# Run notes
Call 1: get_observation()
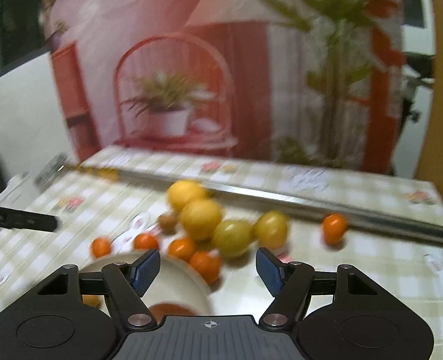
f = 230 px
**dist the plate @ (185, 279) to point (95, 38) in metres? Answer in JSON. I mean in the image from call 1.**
{"value_m": 0.878}

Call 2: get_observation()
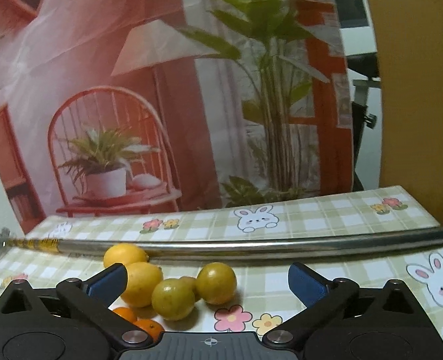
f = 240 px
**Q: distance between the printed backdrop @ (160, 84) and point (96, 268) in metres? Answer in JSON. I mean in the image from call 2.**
{"value_m": 0.499}

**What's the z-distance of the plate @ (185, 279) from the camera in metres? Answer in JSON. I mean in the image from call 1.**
{"value_m": 0.257}

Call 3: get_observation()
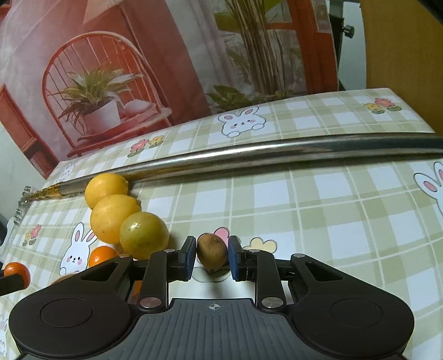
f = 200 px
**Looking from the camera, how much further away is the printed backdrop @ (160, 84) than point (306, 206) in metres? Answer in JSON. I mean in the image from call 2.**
{"value_m": 0.162}

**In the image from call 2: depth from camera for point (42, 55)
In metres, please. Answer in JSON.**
{"value_m": 0.589}

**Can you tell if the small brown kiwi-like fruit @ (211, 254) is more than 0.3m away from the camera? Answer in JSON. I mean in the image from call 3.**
{"value": false}

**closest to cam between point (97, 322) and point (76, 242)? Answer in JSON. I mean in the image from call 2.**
{"value": "point (97, 322)"}

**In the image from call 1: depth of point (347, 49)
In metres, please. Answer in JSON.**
{"value_m": 0.507}

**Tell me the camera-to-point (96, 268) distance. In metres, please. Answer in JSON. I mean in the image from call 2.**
{"value_m": 0.381}

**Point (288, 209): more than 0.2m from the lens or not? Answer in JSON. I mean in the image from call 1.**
{"value": true}

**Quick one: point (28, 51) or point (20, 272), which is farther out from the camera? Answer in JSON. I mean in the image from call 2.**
{"value": "point (28, 51)"}

